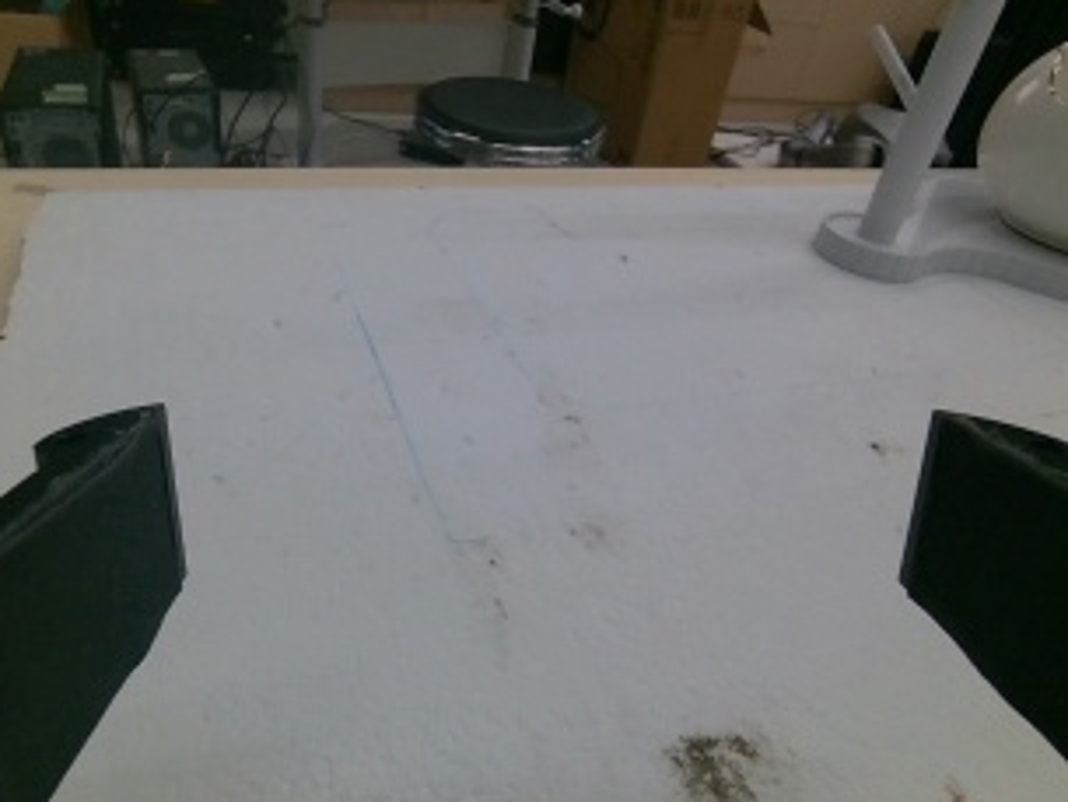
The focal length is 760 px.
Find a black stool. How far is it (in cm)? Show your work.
Pixel: (495, 120)
Edge pixels: (415, 116), (603, 128)
Apparent span = sqrt((603 - 415)**2 + (128 - 116)**2) = 188 px
Real span ~ 30.4 cm
Depth = focal length * real span / apparent span = 760 * 30.4 / 188 = 122.9 cm
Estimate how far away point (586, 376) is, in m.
0.294
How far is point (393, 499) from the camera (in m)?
0.228
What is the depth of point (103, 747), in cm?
15.8
